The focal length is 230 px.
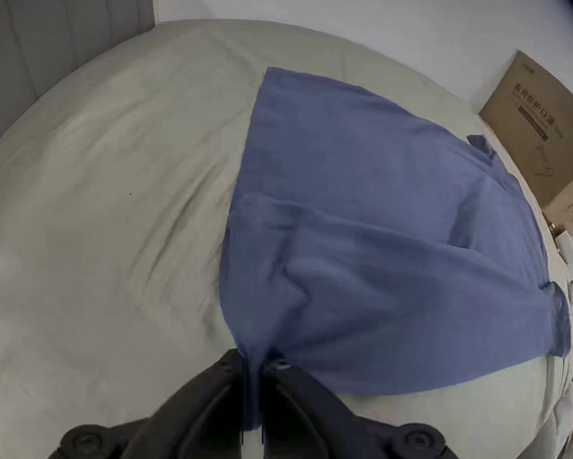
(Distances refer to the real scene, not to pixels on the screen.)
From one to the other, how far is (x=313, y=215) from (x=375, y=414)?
0.14 metres

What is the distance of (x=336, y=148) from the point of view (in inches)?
8.21

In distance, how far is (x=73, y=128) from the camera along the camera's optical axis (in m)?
0.17

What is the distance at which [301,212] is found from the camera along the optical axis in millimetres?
160

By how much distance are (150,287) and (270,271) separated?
71 millimetres

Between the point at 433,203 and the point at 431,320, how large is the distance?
4.73 inches

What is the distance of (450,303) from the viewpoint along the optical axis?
150 mm

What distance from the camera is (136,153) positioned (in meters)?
0.16

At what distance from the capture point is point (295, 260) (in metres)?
0.14

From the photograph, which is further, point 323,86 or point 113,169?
point 323,86

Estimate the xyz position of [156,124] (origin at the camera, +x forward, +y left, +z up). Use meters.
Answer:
(0.183, 0.120, 0.106)

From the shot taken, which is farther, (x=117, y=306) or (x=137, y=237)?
(x=137, y=237)

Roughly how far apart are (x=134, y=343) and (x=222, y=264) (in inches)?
2.69

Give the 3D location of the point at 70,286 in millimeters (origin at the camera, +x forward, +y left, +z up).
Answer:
(94, 133, -32)

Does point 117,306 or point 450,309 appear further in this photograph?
point 450,309

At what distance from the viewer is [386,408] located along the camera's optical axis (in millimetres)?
109

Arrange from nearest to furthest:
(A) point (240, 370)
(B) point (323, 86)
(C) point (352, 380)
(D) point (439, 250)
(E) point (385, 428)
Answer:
(E) point (385, 428)
(A) point (240, 370)
(C) point (352, 380)
(D) point (439, 250)
(B) point (323, 86)

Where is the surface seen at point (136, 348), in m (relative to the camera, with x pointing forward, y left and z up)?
(0.090, 0.078, -0.062)

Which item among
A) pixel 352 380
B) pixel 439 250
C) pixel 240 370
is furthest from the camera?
pixel 439 250

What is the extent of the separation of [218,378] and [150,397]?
0.166ft

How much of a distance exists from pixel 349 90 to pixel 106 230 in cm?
33.7

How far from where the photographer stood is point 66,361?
0.07 metres

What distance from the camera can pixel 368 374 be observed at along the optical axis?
0.12m
